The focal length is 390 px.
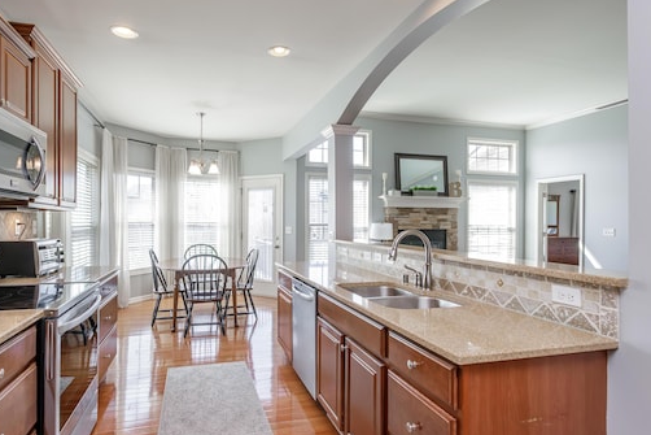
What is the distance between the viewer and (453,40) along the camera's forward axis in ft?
11.6

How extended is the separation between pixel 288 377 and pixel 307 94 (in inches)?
113

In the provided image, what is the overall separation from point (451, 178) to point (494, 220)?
1.13 m

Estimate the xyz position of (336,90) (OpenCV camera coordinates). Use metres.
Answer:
(0.10, -1.26, 3.87)

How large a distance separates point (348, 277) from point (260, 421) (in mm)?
1137

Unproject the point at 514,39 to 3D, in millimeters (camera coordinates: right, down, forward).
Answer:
(1654, -1574, 3583)

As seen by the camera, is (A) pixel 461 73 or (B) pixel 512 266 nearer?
(B) pixel 512 266

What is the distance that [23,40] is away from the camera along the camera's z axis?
207 centimetres

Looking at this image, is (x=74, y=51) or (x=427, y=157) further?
(x=427, y=157)

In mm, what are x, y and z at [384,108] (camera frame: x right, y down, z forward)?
(843, -1595, 5757)

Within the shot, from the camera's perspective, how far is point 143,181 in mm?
5667

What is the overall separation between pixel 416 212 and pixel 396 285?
382 centimetres

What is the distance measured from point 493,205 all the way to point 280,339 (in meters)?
4.88

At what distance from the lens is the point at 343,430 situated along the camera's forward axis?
2.18 m

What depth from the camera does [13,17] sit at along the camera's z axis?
7.93 ft

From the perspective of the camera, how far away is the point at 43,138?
2.20 metres

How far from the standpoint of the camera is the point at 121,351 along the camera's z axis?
3586mm

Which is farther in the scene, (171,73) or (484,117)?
(484,117)

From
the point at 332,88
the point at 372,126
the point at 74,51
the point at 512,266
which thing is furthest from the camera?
the point at 372,126

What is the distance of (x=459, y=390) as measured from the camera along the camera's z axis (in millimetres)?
1270

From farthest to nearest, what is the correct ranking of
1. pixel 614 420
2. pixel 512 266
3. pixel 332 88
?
pixel 332 88 > pixel 512 266 > pixel 614 420

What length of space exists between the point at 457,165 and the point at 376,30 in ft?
13.9

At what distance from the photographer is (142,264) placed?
566cm
